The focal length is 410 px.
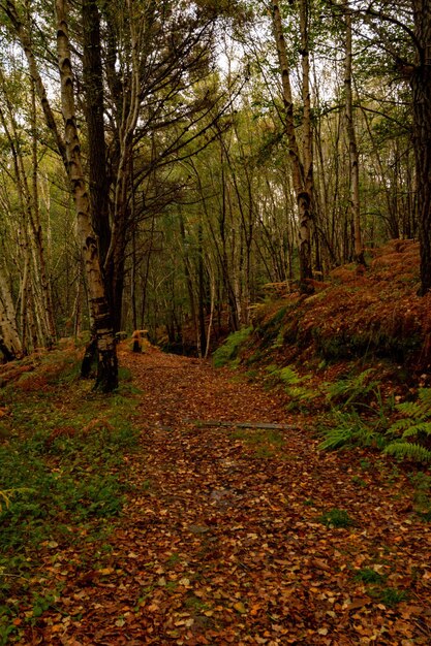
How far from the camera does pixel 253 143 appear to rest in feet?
61.6

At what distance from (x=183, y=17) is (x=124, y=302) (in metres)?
28.1

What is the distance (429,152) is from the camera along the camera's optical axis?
6.32m

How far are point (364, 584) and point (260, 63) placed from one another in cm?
1723

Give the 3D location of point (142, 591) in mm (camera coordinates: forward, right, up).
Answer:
(3332, -602, -2209)

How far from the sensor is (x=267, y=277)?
103 feet

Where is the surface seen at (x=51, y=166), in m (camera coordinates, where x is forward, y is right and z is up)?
(25.64, -10.38, 9.89)

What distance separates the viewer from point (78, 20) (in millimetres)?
11844

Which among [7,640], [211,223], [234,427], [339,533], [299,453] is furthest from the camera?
[211,223]

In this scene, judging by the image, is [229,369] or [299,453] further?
[229,369]

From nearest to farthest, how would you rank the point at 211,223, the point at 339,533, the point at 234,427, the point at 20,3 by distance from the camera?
the point at 339,533 < the point at 234,427 < the point at 20,3 < the point at 211,223

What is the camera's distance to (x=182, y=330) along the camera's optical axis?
33.5 meters

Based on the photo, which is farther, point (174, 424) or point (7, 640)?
point (174, 424)

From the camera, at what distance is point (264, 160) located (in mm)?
12125

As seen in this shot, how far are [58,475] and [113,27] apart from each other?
463 inches

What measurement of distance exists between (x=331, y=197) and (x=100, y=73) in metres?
15.1

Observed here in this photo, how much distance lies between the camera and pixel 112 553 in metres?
3.77

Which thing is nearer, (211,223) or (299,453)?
(299,453)

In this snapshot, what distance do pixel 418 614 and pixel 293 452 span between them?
3.05 m

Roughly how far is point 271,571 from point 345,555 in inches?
28.1

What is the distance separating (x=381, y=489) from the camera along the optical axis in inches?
188

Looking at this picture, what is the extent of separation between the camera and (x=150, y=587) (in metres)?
3.38

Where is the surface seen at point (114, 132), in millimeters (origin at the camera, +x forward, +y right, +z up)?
(13031, -3250, 6119)
